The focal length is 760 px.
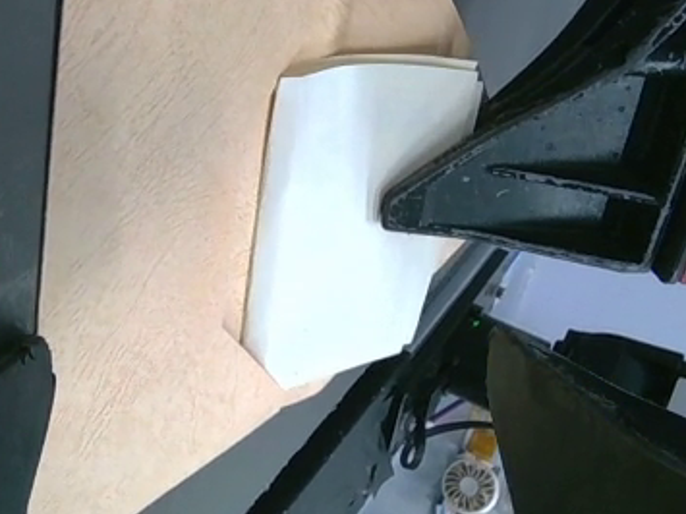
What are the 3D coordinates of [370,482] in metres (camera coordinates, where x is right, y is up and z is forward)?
(0.016, -0.145, 0.492)

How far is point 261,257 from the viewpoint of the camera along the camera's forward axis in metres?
0.216

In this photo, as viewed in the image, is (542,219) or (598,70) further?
(542,219)

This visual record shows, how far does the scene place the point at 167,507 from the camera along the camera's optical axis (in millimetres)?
237

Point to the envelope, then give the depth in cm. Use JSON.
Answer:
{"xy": [155, 157], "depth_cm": 15.7}

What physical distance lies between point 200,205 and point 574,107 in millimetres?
113

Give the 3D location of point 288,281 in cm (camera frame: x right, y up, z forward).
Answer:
(-1.6, -0.7, 22.2)

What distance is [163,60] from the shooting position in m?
0.146

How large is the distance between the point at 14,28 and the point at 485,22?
0.852ft

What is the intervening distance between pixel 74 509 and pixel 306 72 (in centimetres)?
12.7

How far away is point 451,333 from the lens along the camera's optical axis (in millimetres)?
526

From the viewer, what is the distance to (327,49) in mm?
206

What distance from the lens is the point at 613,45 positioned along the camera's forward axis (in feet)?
0.710

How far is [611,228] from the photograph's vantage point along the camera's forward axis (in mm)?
244

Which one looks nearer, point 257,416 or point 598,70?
point 598,70

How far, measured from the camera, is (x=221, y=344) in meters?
0.223

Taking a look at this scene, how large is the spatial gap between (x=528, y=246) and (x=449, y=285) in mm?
253

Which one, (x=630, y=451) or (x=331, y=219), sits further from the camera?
(x=331, y=219)

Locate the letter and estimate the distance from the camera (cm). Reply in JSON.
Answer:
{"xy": [337, 232], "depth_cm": 23.0}
